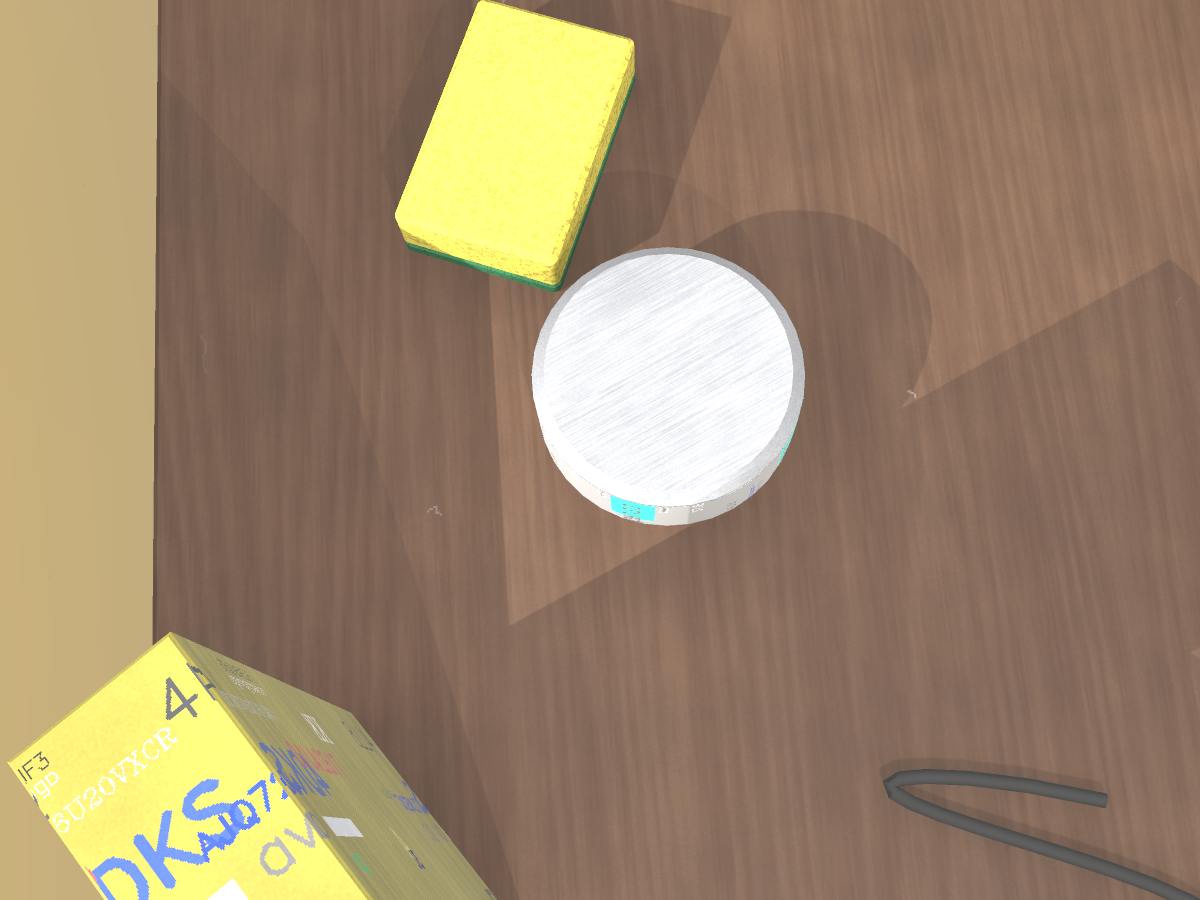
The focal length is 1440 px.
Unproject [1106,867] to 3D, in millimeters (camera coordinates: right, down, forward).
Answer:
(151, 125, 430)

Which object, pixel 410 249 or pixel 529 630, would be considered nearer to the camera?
pixel 529 630

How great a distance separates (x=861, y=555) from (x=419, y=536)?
0.14 meters

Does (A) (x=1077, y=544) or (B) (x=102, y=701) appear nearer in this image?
(B) (x=102, y=701)

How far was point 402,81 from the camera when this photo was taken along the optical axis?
0.51 metres

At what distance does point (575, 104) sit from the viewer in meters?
0.48

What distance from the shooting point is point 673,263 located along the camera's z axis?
0.45 m

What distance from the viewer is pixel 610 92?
18.88 inches

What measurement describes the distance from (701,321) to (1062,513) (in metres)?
0.13

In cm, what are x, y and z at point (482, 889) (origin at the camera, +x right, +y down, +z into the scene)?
(-3.4, 12.9, 42.2)

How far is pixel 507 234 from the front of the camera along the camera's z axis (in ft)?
1.53

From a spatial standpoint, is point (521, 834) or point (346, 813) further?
point (521, 834)

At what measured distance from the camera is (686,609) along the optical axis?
1.507 feet

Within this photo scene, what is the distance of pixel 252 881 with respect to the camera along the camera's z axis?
0.27 m

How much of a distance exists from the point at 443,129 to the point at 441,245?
1.51 inches

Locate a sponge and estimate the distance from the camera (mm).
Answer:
(517, 145), 476 mm

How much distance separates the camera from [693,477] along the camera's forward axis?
435mm
